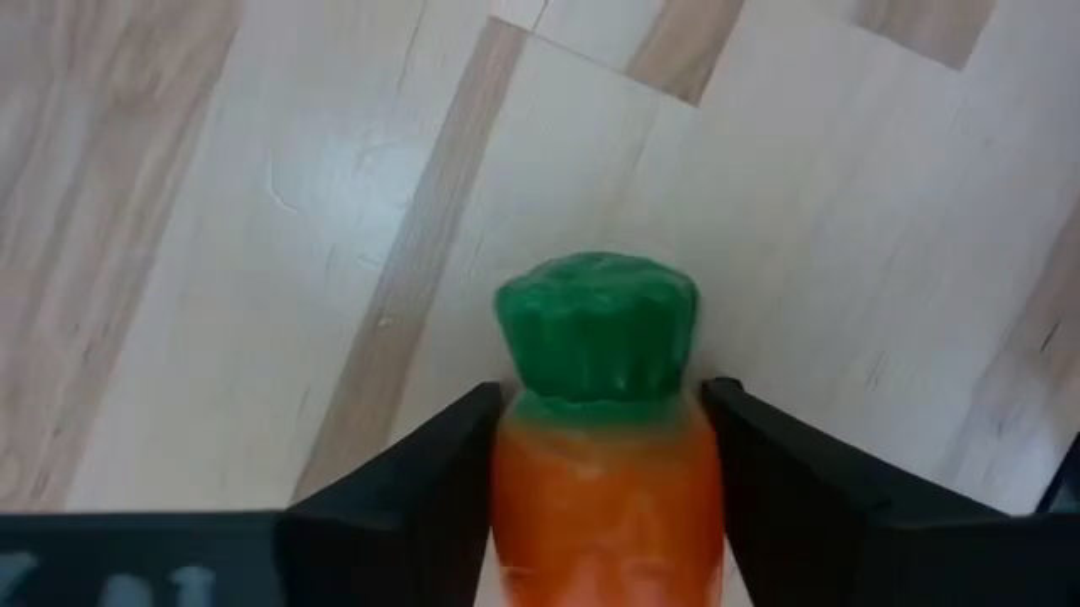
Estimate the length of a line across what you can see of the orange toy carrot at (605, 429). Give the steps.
Physical span ≈ 3.4 cm
Edge pixels: (500, 429), (711, 429)
Span in the image = 711 - 500 = 211 px
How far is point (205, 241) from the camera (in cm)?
10.9
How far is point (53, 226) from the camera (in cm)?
11.0
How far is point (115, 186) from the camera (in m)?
0.109
